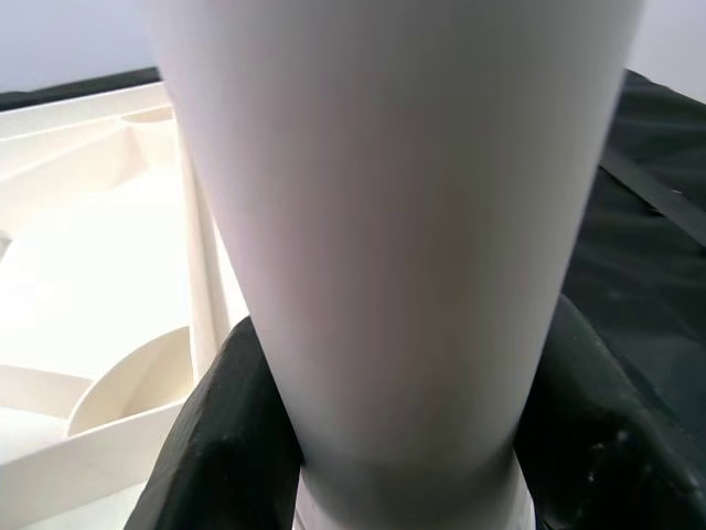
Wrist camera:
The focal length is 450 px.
In this image, the depth of the leg at pixel (386, 222) is roughly 5.0 cm.
Looking through the camera, the point at (106, 260) is about 23.5 cm away.
From the leg at pixel (386, 222) to the point at (263, 383) it is 2.9 cm.
Out of the point at (659, 236) and the point at (239, 67), the one further from the camera is the point at (659, 236).
Seen from the camera, the point at (436, 17) lies at a depth of 3.9 cm.
The camera depth at the point at (94, 77) is 45.7 cm.
Looking at the point at (88, 319) and the point at (263, 383), the camera sits closer to the point at (263, 383).
